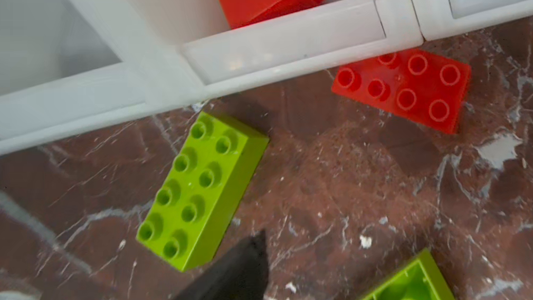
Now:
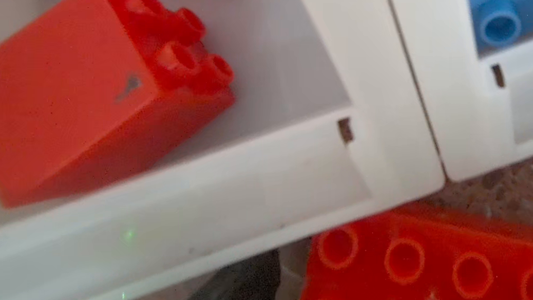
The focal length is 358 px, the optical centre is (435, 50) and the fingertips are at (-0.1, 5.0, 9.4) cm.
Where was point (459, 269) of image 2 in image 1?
[411, 61]
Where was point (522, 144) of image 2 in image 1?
[457, 19]
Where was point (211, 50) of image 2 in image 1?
out of view
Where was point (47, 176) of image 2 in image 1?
[250, 19]
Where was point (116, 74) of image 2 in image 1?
out of view
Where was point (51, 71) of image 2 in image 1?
out of view
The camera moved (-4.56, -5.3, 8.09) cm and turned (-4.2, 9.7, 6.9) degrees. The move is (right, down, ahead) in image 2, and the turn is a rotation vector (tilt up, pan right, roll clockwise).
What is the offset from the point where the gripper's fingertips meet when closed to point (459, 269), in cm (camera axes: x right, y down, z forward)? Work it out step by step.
In image 1: (411, 61)
Lens distortion: small
Without the rotation = (411, 61) rotated by (4.2, -9.7, -6.9) degrees = (349, 41)
Disparity in y = 41 − 269 = -228 px
Pixels from centre = 41 − 50 = -9 px
Depth = (focal length × move down − pixels from centre × move ahead) ÷ disparity = (358 × (-5.3) − (-9) × 8.09) ÷ (-228) = (-1897.4 − (-72.81)) ÷ (-228) = -1824.59 ÷ (-228) = 8.0 cm
Right of the camera ≈ 0.5 cm
Down from the camera ≈ 4.6 cm
Offset = (right, down, depth) − fingertips = (0.5, 4.6, 8.0) − (-0.1, 5.0, 9.4) = (0.6, -0.4, -1.4) cm
Is that point where the fingertips would close? maybe
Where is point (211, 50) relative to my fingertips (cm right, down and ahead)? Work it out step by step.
In image 1: out of view, so can't triangulate
Depth by eye ≈ 11.4 cm
Right of the camera = (x − centre x) × depth ÷ focal length = (211 − 435) × 11.4 ÷ 358 = -7.1 cm
Down from the camera = (y − centre y) × depth ÷ focal length = (50 − 50) × 11.4 ÷ 358 = 0.0 cm
Offset = (right, down, depth) − fingertips = (-7.1, 0.0, 11.4) − (-0.1, 5.0, 9.4) = (-7.0, -5.0, 2.0) cm
Is that point where the fingertips would close? no
